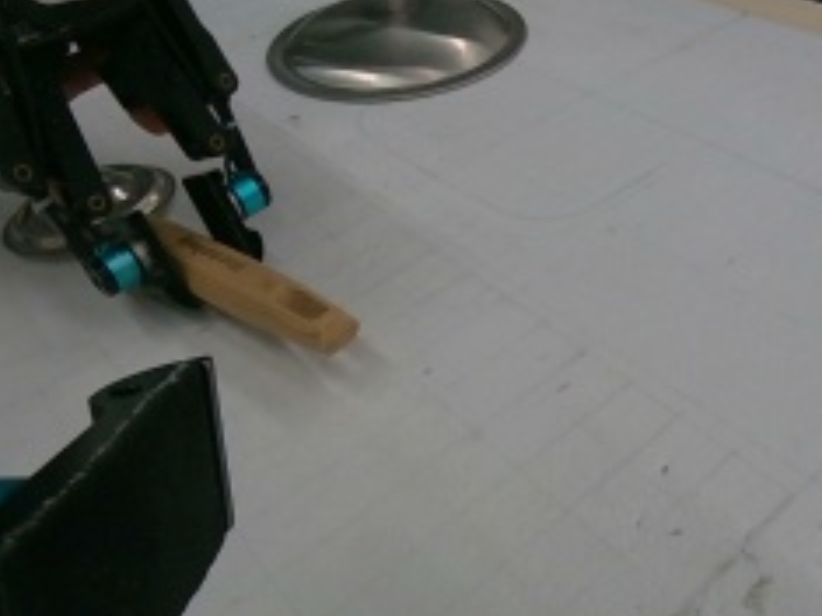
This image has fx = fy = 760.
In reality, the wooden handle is 20mm wide.
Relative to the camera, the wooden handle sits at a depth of 250mm.
